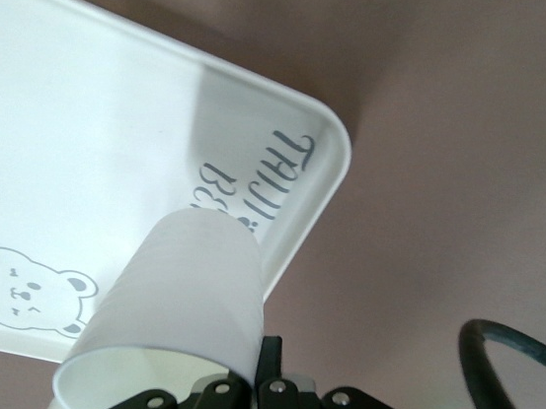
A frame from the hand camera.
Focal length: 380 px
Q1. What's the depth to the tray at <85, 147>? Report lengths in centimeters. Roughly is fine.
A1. 22 centimeters

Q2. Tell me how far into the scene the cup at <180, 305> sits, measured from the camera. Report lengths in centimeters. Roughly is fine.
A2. 13 centimeters

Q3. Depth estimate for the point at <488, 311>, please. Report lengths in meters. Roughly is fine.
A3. 0.29 meters

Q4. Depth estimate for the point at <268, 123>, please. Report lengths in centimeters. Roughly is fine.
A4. 20 centimeters

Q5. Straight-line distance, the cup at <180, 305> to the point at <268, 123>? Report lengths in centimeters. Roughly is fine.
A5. 11 centimeters

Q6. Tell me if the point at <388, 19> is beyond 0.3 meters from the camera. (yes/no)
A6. no

